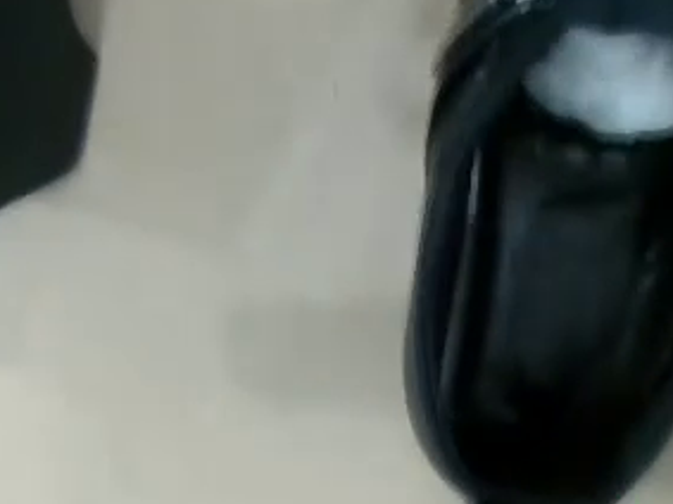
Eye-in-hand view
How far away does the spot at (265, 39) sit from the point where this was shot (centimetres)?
In this image, the depth of the spot at (265, 39) is roughly 27.1 cm.
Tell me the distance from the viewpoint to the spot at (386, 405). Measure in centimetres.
The distance between the lens and the spot at (386, 405) is 27.7 cm.
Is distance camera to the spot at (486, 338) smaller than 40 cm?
yep
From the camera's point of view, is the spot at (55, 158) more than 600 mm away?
nope
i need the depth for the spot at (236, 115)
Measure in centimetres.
The spot at (236, 115) is at a depth of 27.7 cm.
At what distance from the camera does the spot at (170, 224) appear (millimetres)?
From where the picture was taken, the spot at (170, 224) is about 288 mm away.
